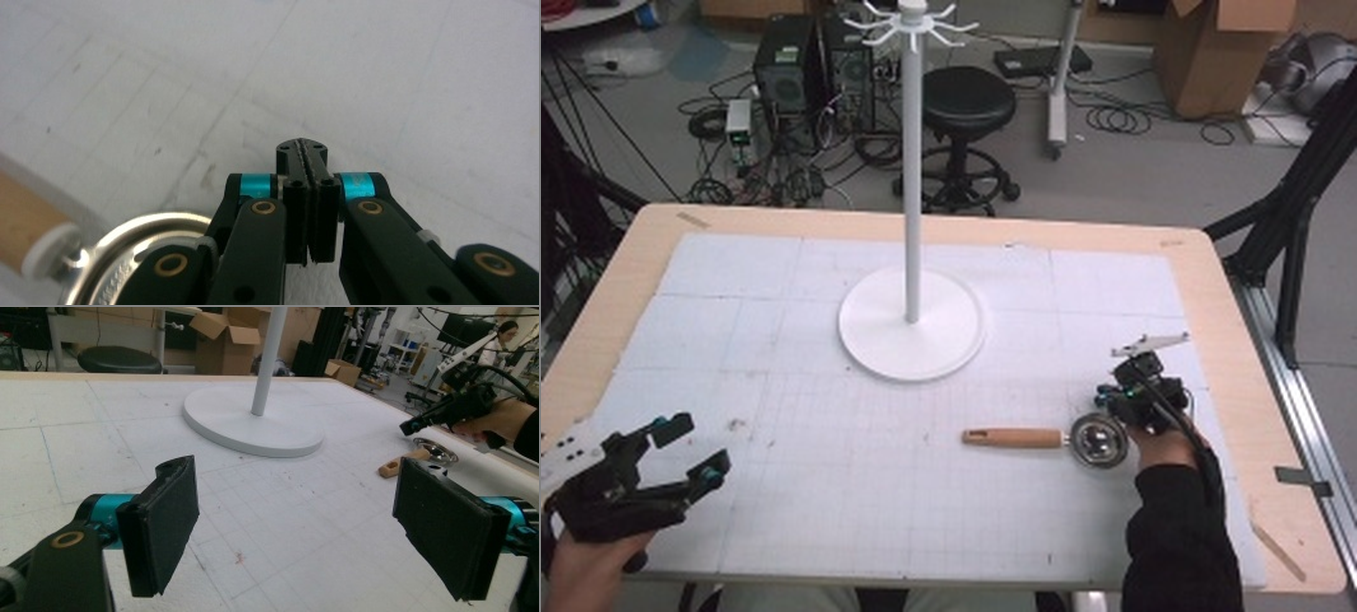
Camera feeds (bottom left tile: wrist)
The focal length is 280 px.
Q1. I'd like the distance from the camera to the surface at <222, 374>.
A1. 225.4 centimeters

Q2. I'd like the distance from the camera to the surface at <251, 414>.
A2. 40.2 centimeters

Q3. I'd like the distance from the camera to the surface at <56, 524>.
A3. 18.8 centimeters

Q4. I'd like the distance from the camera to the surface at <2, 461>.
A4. 22.7 centimeters

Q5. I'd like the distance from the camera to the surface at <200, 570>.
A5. 18.5 centimeters

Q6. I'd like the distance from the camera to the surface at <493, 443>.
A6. 43.2 centimeters

